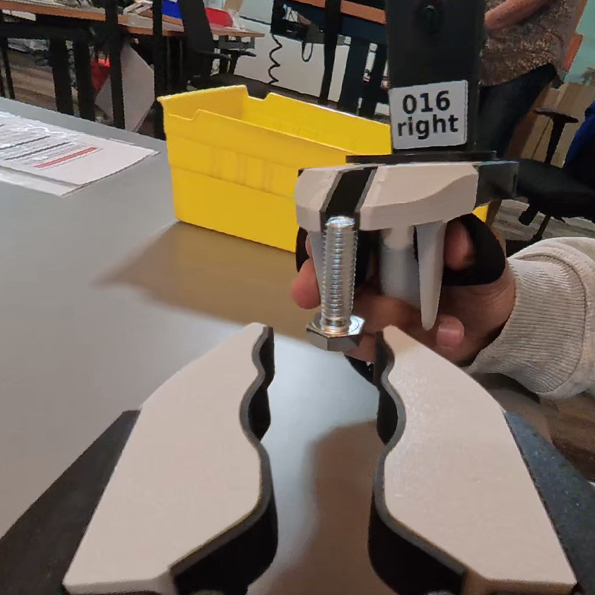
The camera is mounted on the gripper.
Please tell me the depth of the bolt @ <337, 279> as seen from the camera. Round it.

Somewhere near 0.13 m.

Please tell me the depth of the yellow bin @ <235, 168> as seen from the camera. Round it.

Somewhere near 0.42 m.

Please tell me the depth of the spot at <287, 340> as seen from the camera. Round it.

Somewhere near 0.32 m.

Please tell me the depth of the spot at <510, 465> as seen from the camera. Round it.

Somewhere near 0.07 m.

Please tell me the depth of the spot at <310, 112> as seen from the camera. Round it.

Somewhere near 0.57 m.

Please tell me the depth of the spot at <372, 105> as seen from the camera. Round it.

Somewhere near 2.65 m.

